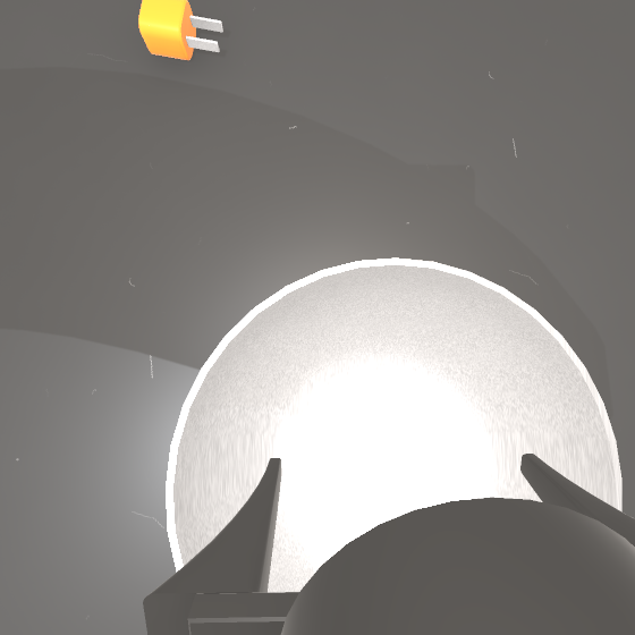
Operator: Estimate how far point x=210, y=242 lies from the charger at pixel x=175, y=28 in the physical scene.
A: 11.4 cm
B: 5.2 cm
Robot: A
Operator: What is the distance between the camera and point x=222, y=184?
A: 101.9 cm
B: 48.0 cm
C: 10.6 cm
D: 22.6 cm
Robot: D
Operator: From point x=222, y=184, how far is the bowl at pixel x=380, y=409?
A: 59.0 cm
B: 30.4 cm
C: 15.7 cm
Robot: C
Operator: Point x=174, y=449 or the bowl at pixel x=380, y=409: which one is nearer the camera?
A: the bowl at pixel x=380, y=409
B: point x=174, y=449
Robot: B
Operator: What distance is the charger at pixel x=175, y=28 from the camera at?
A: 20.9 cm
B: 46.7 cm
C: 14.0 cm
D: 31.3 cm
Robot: A
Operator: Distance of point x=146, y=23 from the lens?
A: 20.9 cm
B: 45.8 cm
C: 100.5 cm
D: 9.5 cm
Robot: A
